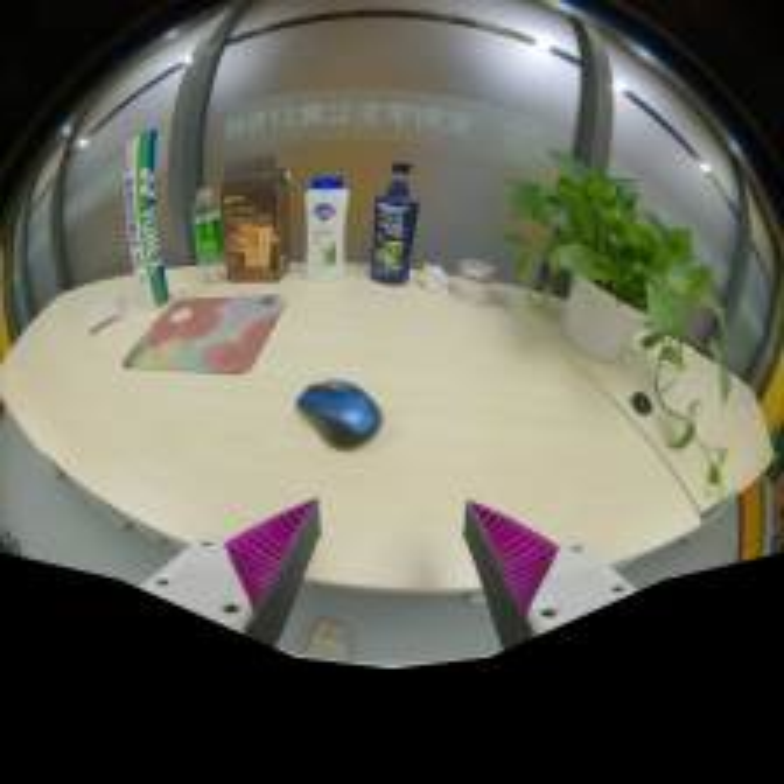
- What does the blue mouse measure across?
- about 54 millimetres
